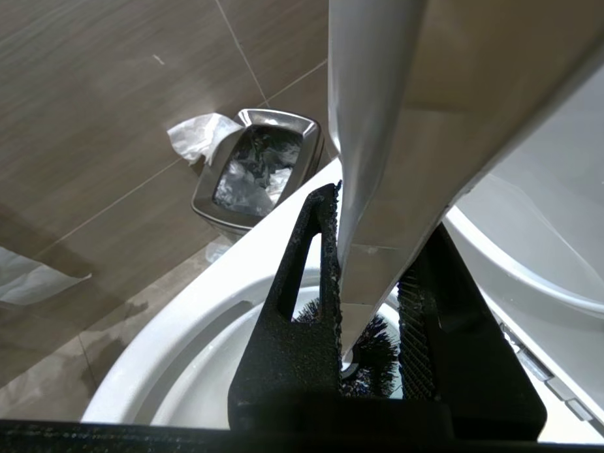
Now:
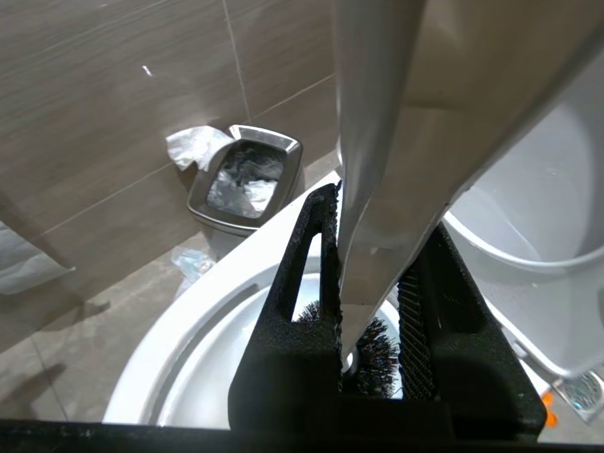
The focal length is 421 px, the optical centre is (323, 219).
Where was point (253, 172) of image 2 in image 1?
[278, 160]
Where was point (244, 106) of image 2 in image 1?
[256, 86]
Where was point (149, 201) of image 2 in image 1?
[168, 199]
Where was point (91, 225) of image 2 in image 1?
[109, 228]
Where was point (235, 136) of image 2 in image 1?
[245, 122]
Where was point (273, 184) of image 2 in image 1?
[291, 174]
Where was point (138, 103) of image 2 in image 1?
[125, 95]
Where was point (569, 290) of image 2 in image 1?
out of view
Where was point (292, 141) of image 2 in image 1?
[309, 122]
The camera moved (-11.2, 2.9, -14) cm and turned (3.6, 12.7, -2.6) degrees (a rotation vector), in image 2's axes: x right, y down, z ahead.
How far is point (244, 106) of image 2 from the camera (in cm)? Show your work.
Same point in image 1: (256, 86)
Lens distortion: small
Without the rotation = (256, 86) rotated by (-3.6, -12.7, 2.6) degrees = (163, 102)
Parallax in x = 163 - 244 = -81 px
Pixels from centre = 163 - 323 = -160 px
Depth = (focal length * move right - pixels from centre * move ahead) / parallax = (421 * (-11.2) - (-160) * (-14)) / (-81) = (-4715.2 - 2240) / (-81) = -6955.2 / (-81) = 85.9 cm
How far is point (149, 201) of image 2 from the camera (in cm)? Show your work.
Same point in image 1: (168, 199)
Lens distortion: small
Without the rotation = (168, 199) rotated by (-3.6, -12.7, 2.6) degrees = (52, 215)
Parallax in x = 52 - 149 = -97 px
Pixels from centre = 52 - 323 = -271 px
Depth = (focal length * move right - pixels from centre * move ahead) / parallax = (421 * (-11.2) - (-271) * (-14)) / (-97) = (-4715.2 - 3794) / (-97) = -8509.2 / (-97) = 87.7 cm
